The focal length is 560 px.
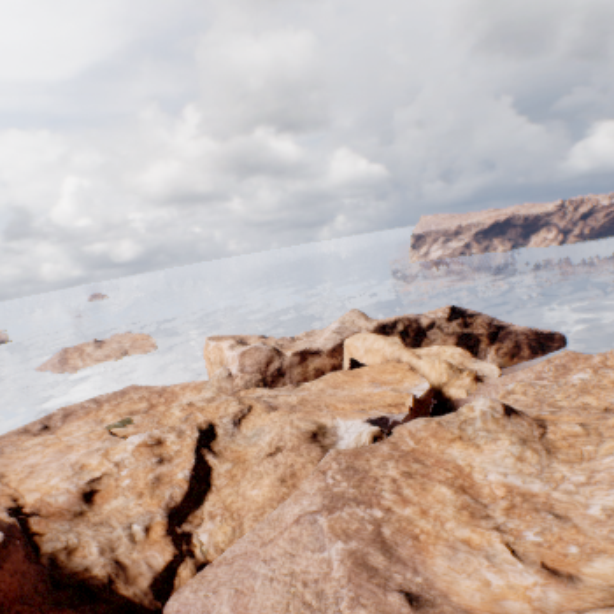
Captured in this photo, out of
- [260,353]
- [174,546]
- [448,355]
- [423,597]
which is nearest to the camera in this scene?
[423,597]

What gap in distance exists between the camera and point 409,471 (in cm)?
3188

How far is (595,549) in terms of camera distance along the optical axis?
2412cm

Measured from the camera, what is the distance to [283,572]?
2485 cm

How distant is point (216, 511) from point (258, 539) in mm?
6924

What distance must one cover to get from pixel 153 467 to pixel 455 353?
4083 centimetres

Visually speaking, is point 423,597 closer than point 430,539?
Yes

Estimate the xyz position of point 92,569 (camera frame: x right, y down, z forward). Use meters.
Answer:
(-11.27, 13.77, 27.16)

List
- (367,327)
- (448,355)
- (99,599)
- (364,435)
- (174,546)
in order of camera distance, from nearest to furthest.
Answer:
(99,599) < (174,546) < (364,435) < (448,355) < (367,327)

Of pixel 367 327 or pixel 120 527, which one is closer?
pixel 120 527

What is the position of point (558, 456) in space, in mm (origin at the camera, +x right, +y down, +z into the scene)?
(14962, 9116, 33400)

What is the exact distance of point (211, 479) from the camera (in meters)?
38.6

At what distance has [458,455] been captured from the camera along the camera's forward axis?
3428cm

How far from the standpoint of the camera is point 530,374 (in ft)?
186

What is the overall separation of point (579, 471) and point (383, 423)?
14220 millimetres

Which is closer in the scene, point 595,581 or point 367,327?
point 595,581

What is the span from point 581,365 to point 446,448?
90.2 feet

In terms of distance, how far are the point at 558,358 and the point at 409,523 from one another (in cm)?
3709

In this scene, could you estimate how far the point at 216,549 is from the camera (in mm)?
31527

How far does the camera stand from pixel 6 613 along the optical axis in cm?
1864

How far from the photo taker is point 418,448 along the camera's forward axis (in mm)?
35185

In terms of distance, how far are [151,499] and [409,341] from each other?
171 ft

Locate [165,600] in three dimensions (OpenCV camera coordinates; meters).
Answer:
(-7.33, 15.28, 26.88)
